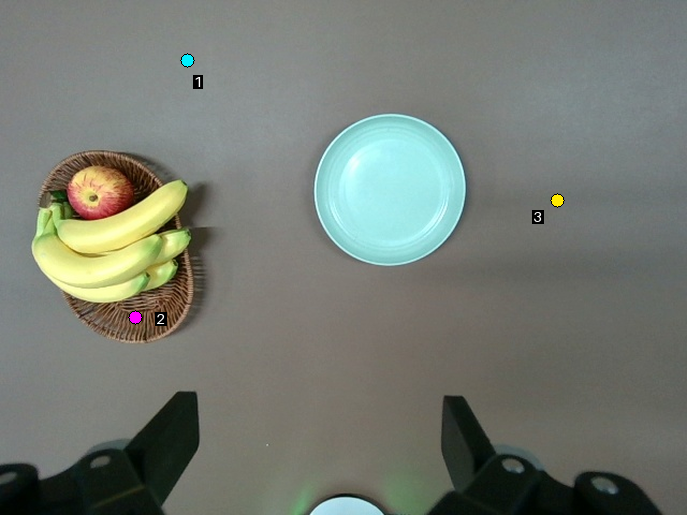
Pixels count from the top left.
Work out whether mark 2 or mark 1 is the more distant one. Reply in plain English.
Mark 2 is more distant.
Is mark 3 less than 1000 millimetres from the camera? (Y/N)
Y.
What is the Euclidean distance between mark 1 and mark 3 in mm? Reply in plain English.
I get 530 millimetres.
